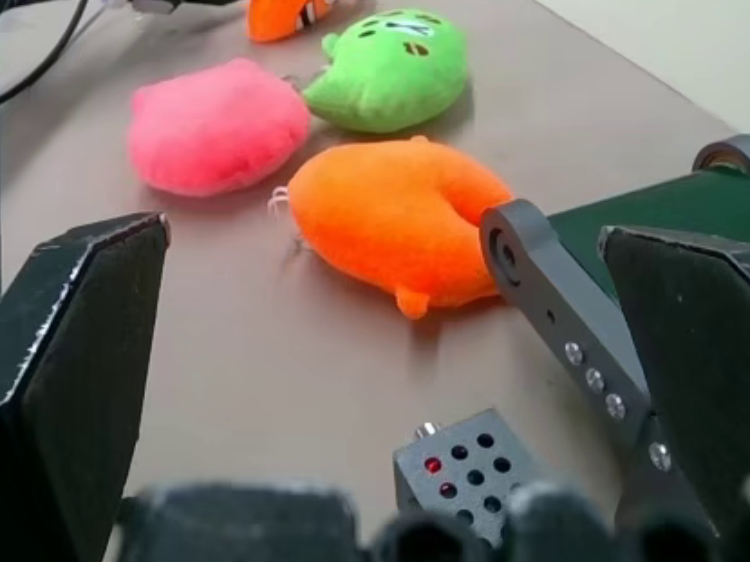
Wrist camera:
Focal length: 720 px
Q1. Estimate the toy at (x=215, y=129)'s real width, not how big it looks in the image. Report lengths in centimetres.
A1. around 9.5 centimetres

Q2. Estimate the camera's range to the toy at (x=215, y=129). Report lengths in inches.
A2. around 14.2 inches

